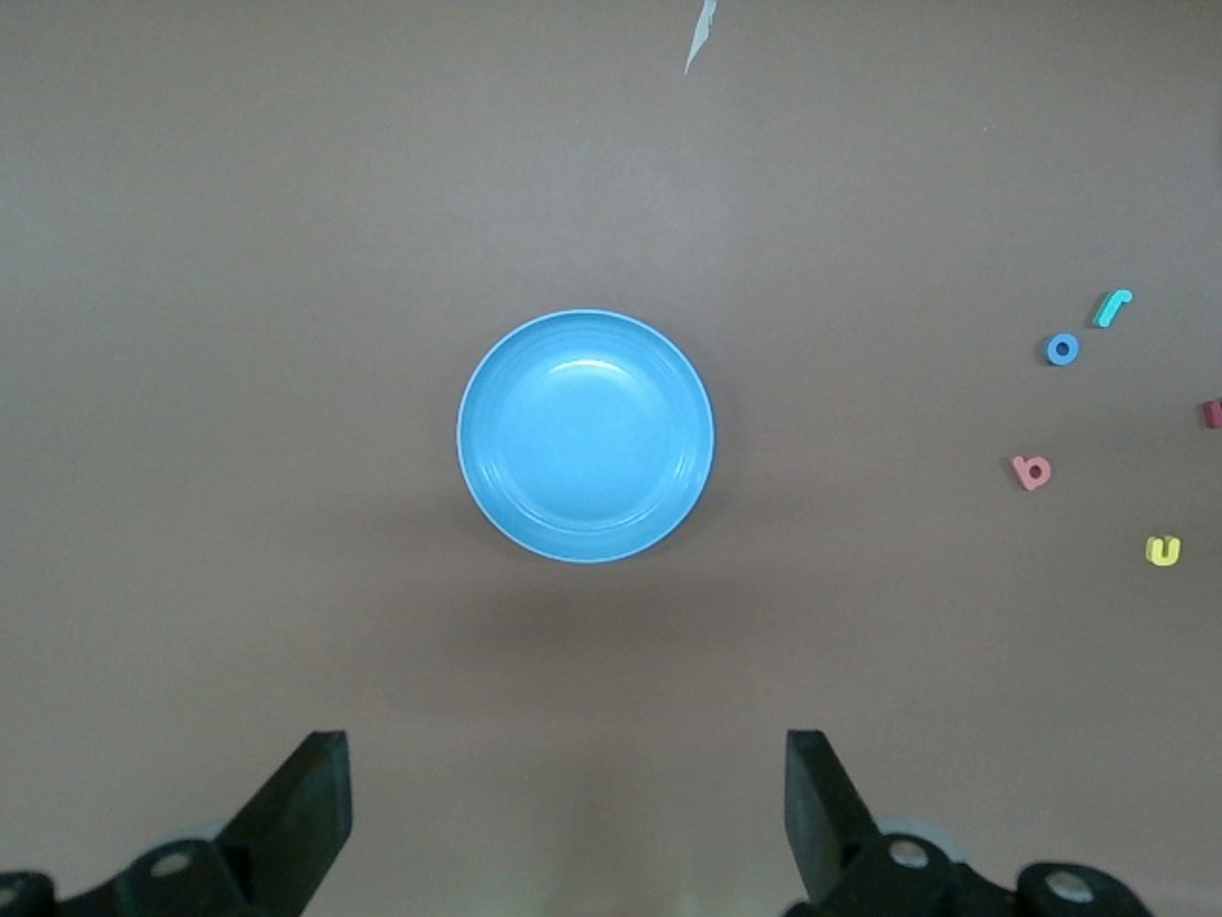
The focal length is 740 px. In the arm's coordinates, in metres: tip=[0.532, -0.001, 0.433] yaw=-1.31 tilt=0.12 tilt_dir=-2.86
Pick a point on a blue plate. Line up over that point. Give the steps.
Blue plate: at (583, 415)
Going straight down, the gripper lands at: (602, 433)
Offset right in the image ≈ -0.014 m
Offset up in the image ≈ 0.014 m
Image right, in the arm's axes = (cos(yaw), sin(yaw)) = (cos(-1.31), sin(-1.31)) = (0.258, -0.966)
Image up, in the arm's axes = (-sin(yaw), cos(yaw)) = (0.966, 0.258)
Move = offset right × image right + offset up × image up = -0.014 × (0.258, -0.966) + 0.014 × (0.966, 0.258) = (0.010, 0.017) m
Goal = tip + move = (0.532, -0.001) + (0.010, 0.017) = (0.542, 0.016) m
Distance to move = √(0.010² + 0.017²) = 0.01972 m
Already lined up (within 0.02 m)? 0.01972 < 0.02, so yes
